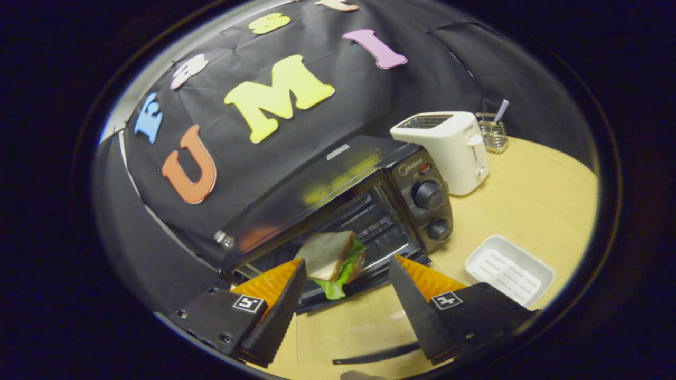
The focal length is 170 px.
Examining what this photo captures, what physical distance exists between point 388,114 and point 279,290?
60.3cm

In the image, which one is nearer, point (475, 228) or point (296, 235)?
point (296, 235)

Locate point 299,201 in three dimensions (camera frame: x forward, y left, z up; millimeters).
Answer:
(202, 50, -10)

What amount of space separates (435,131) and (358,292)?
0.326m

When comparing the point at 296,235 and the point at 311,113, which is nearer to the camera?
the point at 296,235

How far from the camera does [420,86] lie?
0.468 m

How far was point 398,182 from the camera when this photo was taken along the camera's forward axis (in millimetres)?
154

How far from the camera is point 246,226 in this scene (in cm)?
26.1

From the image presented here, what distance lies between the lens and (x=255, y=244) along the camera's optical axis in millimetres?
167

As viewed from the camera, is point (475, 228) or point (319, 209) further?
point (475, 228)

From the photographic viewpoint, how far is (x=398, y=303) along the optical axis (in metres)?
0.186

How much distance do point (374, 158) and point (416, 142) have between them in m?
0.194

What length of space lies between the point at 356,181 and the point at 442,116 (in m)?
0.294

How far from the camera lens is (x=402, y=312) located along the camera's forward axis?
16.8 cm

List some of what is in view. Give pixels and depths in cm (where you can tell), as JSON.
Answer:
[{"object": "small wire rack", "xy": [491, 134]}, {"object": "white ribbed tray", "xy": [509, 269]}, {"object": "white toaster", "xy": [449, 148], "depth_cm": 23.1}]

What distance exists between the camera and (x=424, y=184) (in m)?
0.161

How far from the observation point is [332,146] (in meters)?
0.528

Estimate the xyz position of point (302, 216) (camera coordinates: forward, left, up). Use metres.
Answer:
(0.159, 0.037, -0.024)
